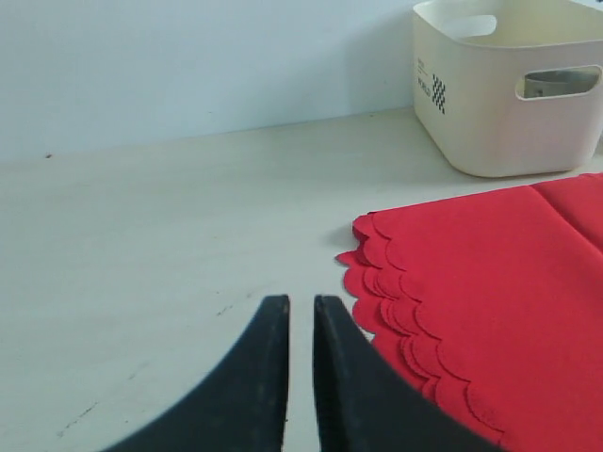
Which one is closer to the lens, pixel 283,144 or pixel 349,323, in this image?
pixel 349,323
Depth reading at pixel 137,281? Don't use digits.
forty-two centimetres
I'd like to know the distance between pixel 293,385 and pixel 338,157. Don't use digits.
thirty-four centimetres
